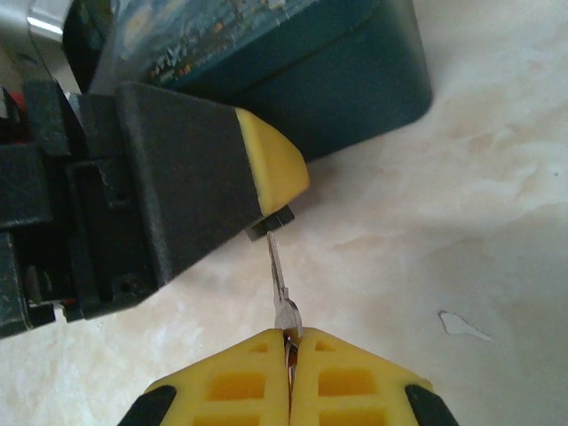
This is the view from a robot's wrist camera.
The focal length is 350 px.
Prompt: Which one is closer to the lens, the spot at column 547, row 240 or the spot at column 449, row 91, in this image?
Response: the spot at column 547, row 240

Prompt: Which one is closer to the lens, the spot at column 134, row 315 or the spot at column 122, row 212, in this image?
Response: the spot at column 122, row 212

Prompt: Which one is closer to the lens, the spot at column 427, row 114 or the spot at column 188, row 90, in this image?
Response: the spot at column 188, row 90

